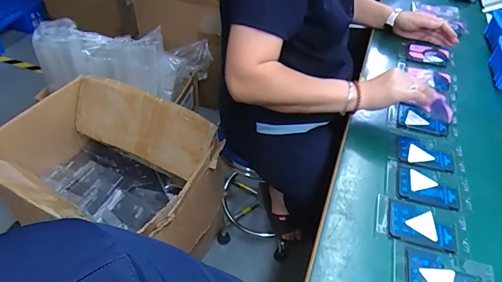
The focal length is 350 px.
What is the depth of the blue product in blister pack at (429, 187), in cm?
56.7
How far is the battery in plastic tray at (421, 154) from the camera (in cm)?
61.8
